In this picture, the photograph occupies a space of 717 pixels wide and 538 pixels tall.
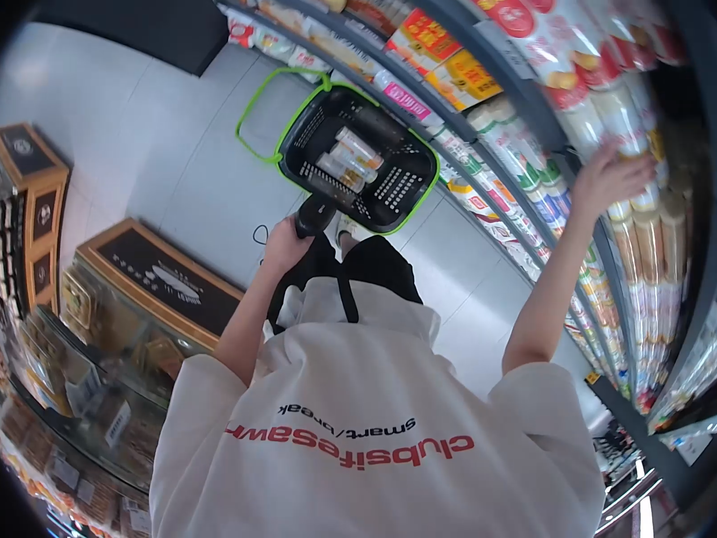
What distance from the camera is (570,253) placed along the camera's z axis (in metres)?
0.301

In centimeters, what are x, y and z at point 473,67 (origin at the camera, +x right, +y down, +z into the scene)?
(21.6, -38.9, 38.8)

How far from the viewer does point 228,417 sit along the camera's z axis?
0.244 meters

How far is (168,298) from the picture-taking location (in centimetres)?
96.1

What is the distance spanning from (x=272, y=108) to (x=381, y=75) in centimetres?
72.7

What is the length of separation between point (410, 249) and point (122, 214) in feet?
5.944

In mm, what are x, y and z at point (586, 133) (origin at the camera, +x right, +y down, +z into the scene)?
(321, -192, 250)

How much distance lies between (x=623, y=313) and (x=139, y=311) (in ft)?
5.797

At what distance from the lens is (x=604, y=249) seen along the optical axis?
0.441 meters

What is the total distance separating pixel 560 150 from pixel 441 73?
29.0 cm

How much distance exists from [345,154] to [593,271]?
1.136 meters

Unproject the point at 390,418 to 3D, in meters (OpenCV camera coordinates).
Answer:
(0.033, 0.162, 0.265)

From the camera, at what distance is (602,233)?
402 mm

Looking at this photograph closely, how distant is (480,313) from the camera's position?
6.008 feet

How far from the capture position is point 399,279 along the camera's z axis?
747mm

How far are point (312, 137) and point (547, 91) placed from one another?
103.7cm

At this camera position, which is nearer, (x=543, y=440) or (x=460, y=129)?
(x=543, y=440)

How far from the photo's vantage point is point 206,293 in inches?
46.58

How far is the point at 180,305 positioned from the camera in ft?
3.274
